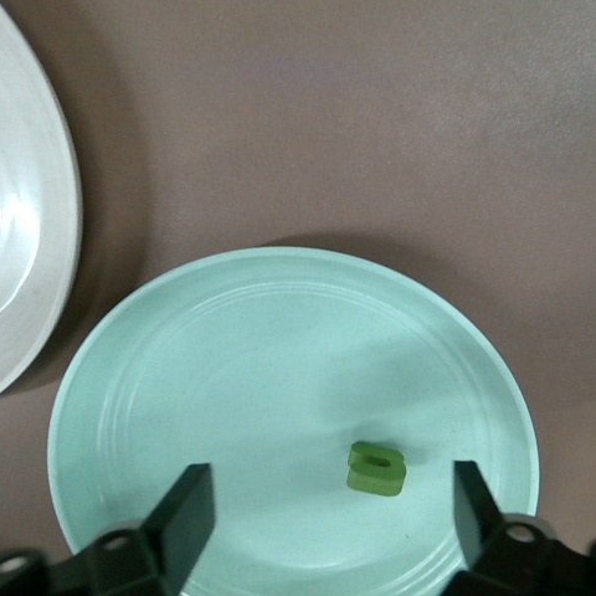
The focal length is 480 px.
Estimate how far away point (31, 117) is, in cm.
18.0
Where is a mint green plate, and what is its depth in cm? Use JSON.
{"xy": [190, 374], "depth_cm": 20.7}
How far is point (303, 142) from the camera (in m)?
0.190
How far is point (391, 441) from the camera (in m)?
0.213
